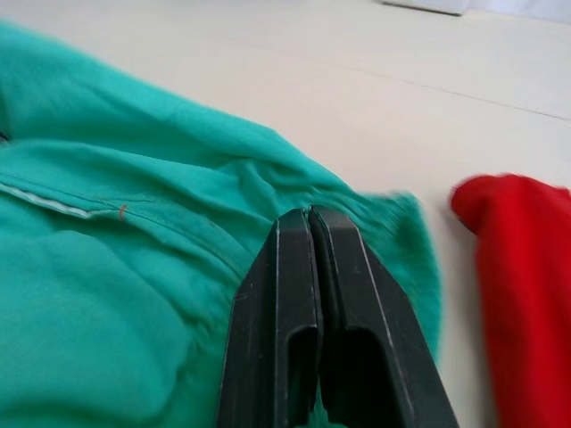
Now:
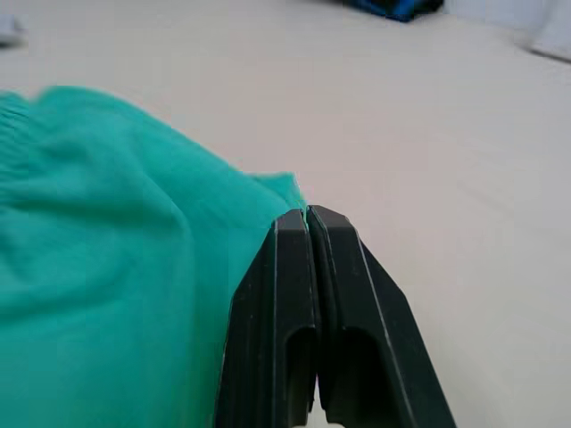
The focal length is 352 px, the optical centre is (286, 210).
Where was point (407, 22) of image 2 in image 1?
out of view
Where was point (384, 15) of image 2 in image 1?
out of view
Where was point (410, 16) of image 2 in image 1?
out of view
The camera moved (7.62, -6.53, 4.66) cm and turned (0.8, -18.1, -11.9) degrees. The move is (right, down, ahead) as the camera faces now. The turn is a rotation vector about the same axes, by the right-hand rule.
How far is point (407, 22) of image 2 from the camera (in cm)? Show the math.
Match in image 1: out of view, so can't triangulate
Depth ≈ 54.2 cm
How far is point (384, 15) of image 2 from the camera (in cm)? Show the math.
Match in image 1: out of view, so can't triangulate
Depth ≈ 52.0 cm
